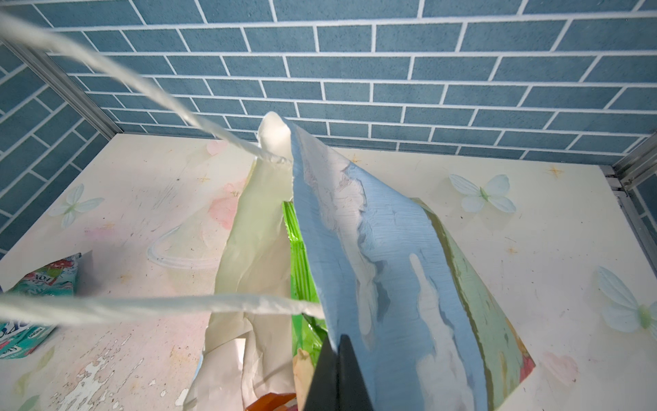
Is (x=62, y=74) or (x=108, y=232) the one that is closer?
(x=108, y=232)

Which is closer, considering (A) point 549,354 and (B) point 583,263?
(A) point 549,354

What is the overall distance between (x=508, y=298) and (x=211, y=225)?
497mm

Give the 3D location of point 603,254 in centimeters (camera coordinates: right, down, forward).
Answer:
(40.7, 5.5, 34.8)

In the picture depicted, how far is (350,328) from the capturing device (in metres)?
0.086

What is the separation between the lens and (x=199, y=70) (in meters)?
0.443

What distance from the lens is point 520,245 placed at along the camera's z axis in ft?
1.200

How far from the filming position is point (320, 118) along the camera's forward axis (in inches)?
18.75

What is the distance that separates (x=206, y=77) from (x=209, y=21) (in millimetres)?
103

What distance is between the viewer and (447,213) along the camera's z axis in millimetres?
403

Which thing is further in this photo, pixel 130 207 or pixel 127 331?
pixel 130 207

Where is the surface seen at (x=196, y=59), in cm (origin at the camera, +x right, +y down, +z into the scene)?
(-25.4, -26.9, 42.6)

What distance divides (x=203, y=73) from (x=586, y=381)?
73.3 centimetres

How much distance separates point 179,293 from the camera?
369mm

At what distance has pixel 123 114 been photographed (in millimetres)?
591

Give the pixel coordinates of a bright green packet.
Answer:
(298, 256)

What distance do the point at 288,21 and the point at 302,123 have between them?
17.5 centimetres

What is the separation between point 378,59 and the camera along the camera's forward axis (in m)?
0.364
